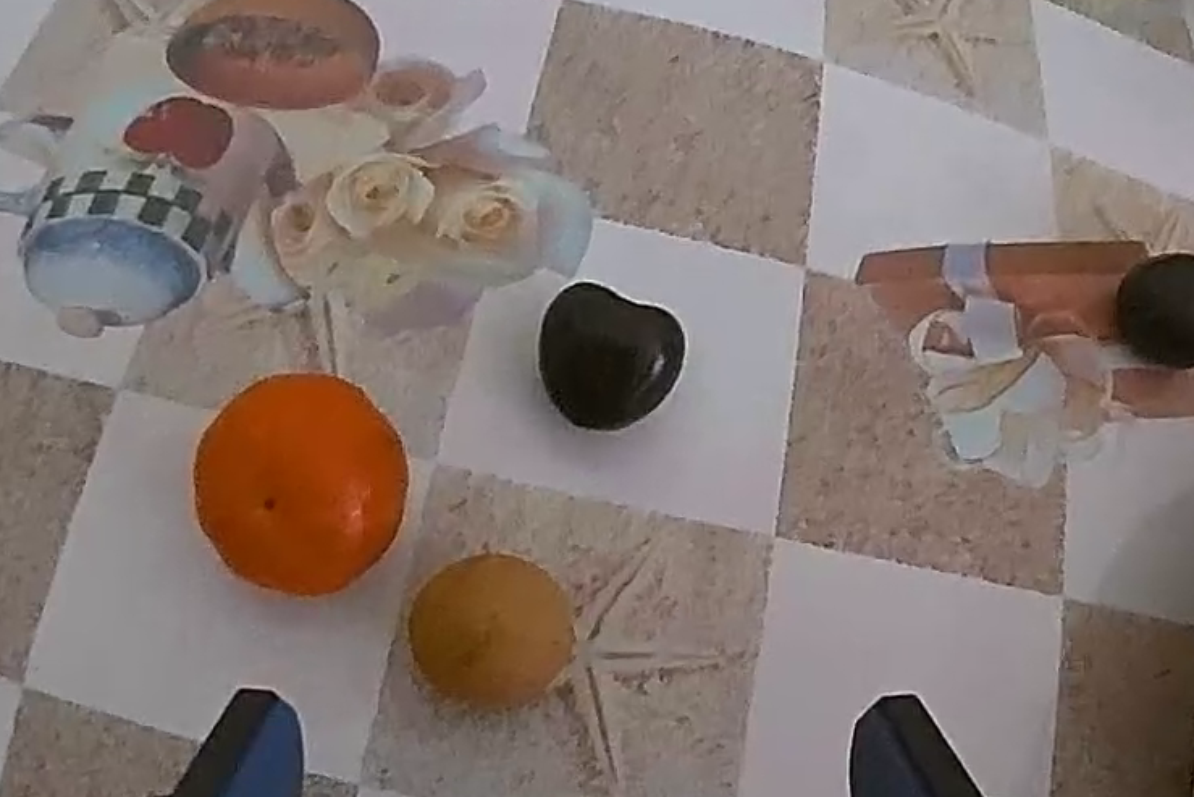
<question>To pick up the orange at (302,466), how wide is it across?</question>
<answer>3.6 cm</answer>
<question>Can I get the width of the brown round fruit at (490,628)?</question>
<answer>2.7 cm</answer>
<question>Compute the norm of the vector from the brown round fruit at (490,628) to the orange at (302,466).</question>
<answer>3.9 cm</answer>
